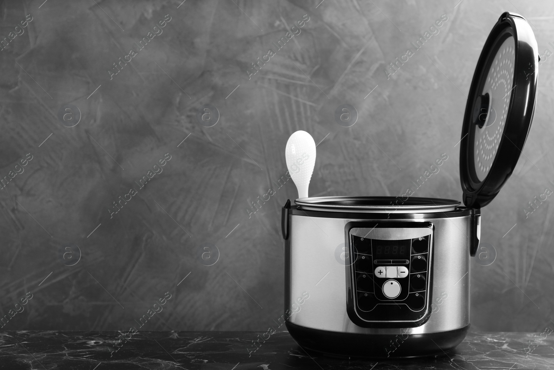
Going straight from the multi cooker @ 411,237 to the open black lid @ 498,110 covers 0.242 m.
Along the camera's viewing axis, the open black lid @ 498,110 is 1.124 m out.
The distance separating the black cooker base @ 375,343 and the lid inner perforated plate @ 496,108 is roughly 0.393 m.
Looking at the black cooker base @ 375,343 and point 120,180, the one further back is point 120,180.
The multi cooker @ 411,237 and the white rice paddle @ 301,160 differ in depth, and the closer of them is the multi cooker.
